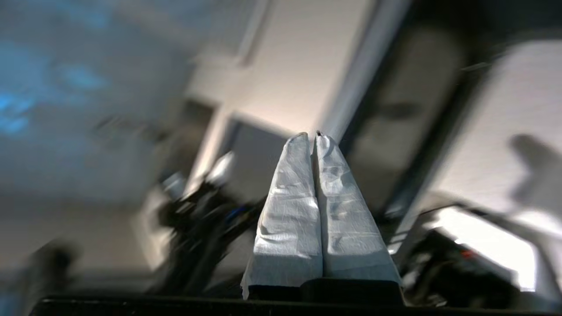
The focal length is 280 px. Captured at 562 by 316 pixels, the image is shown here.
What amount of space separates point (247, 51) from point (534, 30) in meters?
0.841

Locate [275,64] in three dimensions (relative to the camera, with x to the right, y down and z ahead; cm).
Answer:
(-2.1, -31.4, 94.4)

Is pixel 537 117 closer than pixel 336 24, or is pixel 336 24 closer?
pixel 537 117

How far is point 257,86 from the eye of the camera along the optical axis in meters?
1.002

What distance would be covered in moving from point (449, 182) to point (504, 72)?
0.190 m

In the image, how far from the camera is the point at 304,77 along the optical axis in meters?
0.808

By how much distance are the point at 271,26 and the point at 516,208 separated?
0.893m

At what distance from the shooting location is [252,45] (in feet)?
3.420

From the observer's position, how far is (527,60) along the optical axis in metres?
0.418

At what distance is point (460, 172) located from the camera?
46.1 centimetres

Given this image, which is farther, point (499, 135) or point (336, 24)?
point (336, 24)

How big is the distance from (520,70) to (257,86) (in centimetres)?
73.6

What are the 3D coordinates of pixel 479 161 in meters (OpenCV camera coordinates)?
(0.313, 0.004, 0.442)

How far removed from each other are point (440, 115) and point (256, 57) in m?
0.723

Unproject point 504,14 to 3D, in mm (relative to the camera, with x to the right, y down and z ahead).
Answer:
(350, -227, 439)

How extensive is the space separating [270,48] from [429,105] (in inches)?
24.91

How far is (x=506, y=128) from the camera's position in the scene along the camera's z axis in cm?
42.3

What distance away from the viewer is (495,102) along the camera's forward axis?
1.445ft

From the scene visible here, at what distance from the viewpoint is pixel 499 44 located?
448 mm

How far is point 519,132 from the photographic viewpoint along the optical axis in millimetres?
411

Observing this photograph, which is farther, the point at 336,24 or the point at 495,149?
the point at 336,24
